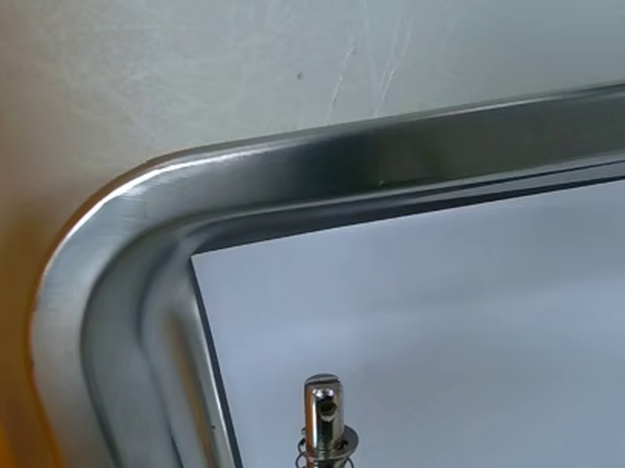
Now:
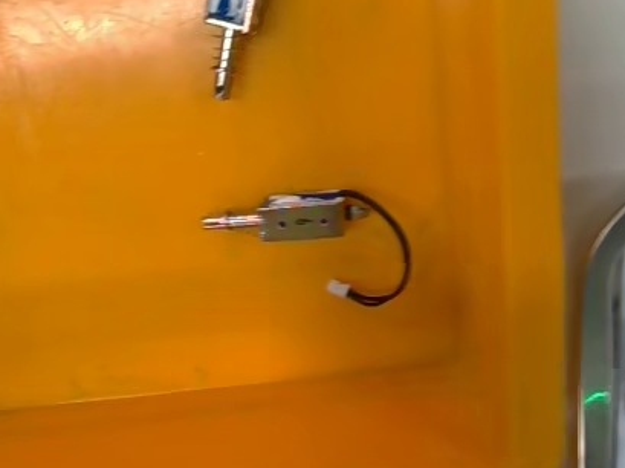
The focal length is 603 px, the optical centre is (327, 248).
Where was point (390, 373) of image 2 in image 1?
out of view
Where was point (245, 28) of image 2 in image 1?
out of view
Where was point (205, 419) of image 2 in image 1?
out of view
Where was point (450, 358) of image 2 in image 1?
out of view
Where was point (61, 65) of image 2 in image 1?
out of view
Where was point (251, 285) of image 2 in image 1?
out of view
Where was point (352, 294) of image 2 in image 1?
out of view
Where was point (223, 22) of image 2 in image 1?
out of view
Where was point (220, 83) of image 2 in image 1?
out of view
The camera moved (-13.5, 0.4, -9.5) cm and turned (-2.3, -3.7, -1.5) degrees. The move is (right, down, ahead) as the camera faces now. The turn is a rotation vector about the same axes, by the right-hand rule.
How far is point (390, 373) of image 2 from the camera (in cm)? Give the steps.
Same point in image 1: out of view, so can't triangulate
Depth by eye ≈ 25.0 cm
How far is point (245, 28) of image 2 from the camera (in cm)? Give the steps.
Same point in image 1: out of view, so can't triangulate
Depth by eye ≈ 19.1 cm
